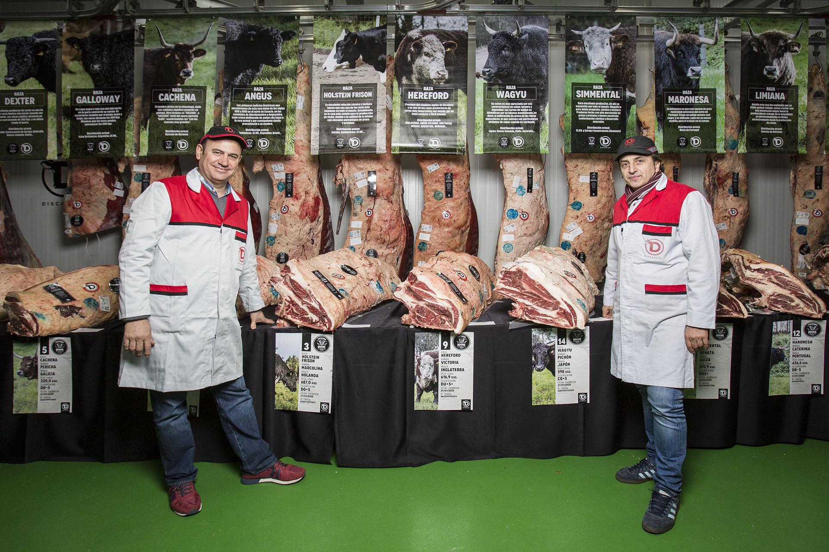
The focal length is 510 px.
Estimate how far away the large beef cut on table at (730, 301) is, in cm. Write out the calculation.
Edge pixels: (720, 283), (720, 317)
Real size ≈ 22.5 cm
Apparent size = 317 − 283 = 34 px
Distance = focal length × real size / apparent size = 510 × 22.5 / 34 = 337.5 cm
